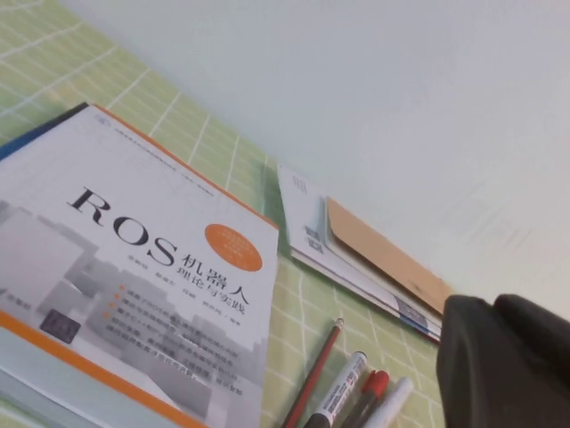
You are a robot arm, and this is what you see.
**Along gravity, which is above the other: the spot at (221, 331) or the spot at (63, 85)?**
The spot at (221, 331).

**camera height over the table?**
22.2 cm.

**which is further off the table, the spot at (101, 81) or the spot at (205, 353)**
The spot at (205, 353).

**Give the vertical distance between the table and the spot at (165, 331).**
4.0 cm.

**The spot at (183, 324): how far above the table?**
4.0 cm.

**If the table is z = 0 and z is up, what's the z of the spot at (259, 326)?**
3.9 cm.

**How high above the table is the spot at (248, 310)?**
3.9 cm.

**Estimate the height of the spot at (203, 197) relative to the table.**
3.7 cm.

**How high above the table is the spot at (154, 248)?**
3.9 cm.

